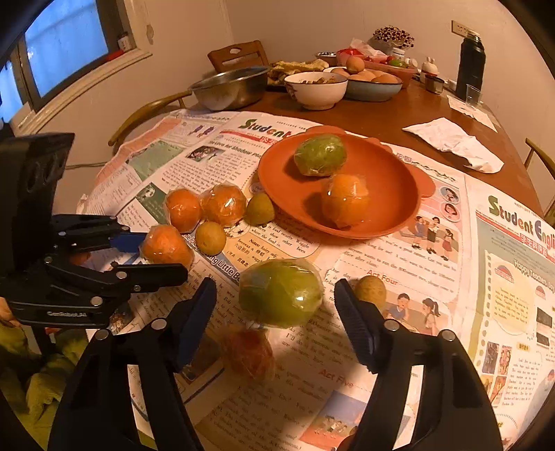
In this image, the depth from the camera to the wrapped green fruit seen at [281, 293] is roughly 10.7 cm.
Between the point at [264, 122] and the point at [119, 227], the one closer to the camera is the point at [119, 227].
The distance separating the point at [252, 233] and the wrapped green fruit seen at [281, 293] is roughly 8.3 cm.
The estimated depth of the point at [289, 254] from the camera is 16.4 cm.
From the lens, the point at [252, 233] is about 18.2 cm away.
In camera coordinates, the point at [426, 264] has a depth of 13.8 cm.
